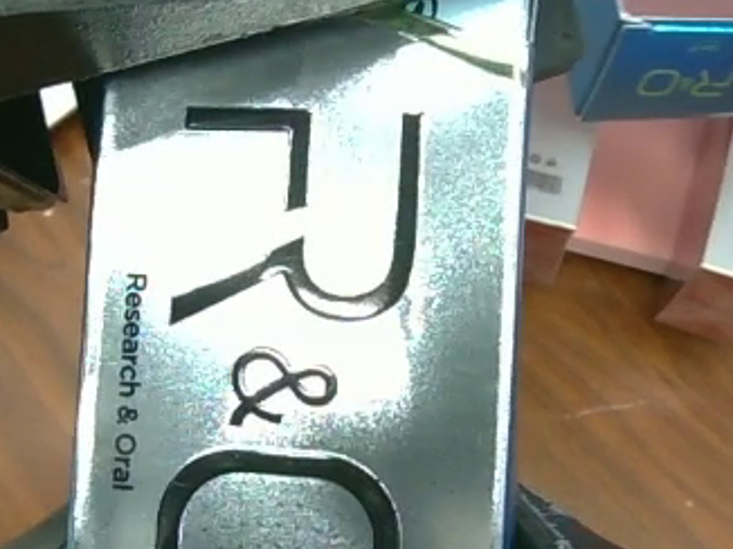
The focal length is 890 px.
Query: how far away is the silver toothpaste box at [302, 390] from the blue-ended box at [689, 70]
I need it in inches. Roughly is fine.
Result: 7
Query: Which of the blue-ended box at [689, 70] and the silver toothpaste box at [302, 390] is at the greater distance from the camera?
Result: blue-ended box
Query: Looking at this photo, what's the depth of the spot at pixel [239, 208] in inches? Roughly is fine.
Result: 4
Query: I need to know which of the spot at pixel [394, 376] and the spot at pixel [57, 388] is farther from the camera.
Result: spot at pixel [57, 388]
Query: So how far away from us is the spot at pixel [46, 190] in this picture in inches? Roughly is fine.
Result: 5
